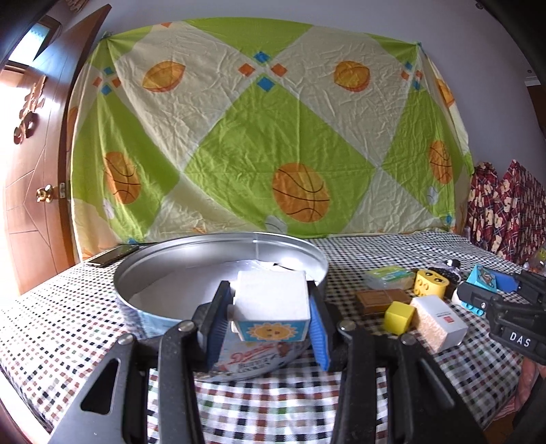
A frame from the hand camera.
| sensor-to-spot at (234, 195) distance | 0.533m |
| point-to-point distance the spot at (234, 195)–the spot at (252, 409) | 0.485m |
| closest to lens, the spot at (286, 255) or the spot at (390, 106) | The spot at (286, 255) |
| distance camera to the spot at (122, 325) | 0.190m |
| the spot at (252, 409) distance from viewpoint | 0.111m |
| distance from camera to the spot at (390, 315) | 0.182m |
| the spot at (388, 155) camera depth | 0.519m |
